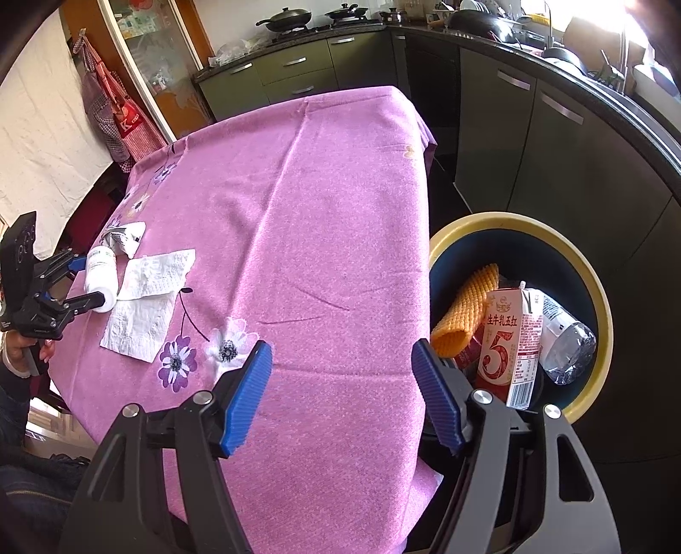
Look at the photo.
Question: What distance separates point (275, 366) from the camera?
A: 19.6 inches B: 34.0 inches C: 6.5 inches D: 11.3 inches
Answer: C: 6.5 inches

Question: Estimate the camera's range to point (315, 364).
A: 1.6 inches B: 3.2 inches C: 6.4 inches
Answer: C: 6.4 inches

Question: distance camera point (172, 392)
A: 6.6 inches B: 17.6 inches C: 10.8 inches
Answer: A: 6.6 inches

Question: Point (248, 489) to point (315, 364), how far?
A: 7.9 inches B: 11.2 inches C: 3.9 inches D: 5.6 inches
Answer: C: 3.9 inches

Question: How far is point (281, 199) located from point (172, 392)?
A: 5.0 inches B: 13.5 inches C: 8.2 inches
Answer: C: 8.2 inches

